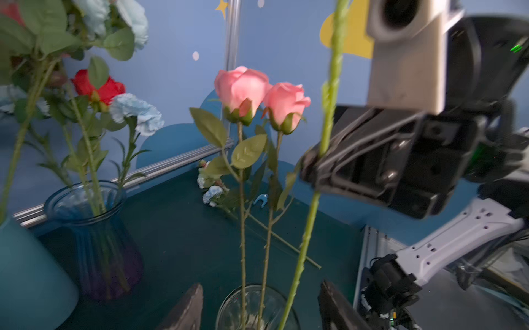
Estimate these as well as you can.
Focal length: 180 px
**Question:** Where's the blue flower seen at (x=127, y=106) relative to the claw, left or right?
**Answer:** left

**Question:** Please report the distance between the lens and the light blue vase. I need it in centimeters. Just the number.
**Answer:** 28.3

**Question:** The light blue vase is the target. How far do I shift sideways and vertically to align (centimeters)? Just the number. Positive means left and down.
**Answer:** (32.9, 19.1)

**Question:** How deep is the blue flower seen at (x=127, y=106) relative to the fingertips, in the gripper's pointing direction (centimeters)? Just the number.
**Answer:** 22.7

